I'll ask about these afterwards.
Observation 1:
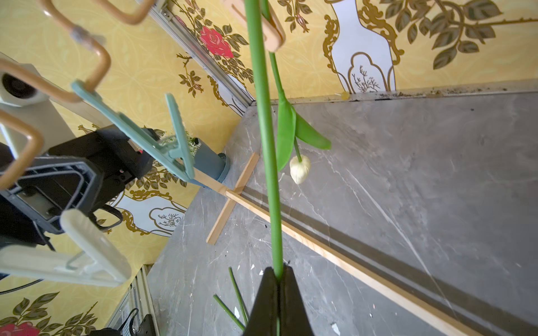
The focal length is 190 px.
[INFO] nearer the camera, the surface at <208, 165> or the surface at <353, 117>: the surface at <353, 117>
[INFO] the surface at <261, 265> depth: 40.4 cm
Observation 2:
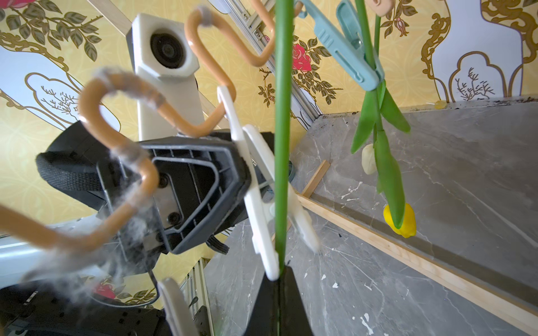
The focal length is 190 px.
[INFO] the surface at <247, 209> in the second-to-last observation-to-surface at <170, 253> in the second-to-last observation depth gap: 13.0 cm
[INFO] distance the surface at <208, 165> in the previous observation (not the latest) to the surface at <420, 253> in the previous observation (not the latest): 55.2 cm
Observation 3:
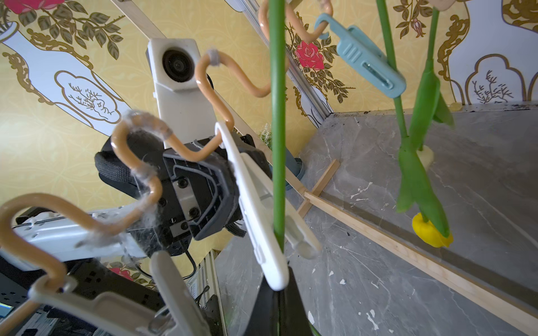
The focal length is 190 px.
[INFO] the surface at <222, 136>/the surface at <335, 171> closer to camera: the surface at <222, 136>
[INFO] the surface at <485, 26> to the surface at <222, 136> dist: 50.1 cm
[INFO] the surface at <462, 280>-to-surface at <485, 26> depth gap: 10.0 cm
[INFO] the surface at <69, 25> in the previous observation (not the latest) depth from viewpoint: 49.0 cm
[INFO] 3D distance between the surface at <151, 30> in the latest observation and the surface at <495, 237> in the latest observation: 61.3 cm
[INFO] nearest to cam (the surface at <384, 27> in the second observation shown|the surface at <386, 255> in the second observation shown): the surface at <386, 255> in the second observation shown
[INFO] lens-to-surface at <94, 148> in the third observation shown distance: 56.7 cm
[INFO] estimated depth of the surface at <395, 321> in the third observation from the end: 24.4 cm
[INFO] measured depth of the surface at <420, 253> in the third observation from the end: 26.1 cm
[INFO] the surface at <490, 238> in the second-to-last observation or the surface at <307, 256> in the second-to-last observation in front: the surface at <490, 238> in the second-to-last observation
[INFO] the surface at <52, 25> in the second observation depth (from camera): 47.7 cm
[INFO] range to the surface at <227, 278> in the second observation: 56.2 cm
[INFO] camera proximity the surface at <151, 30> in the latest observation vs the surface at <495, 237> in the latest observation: the surface at <495, 237> in the latest observation
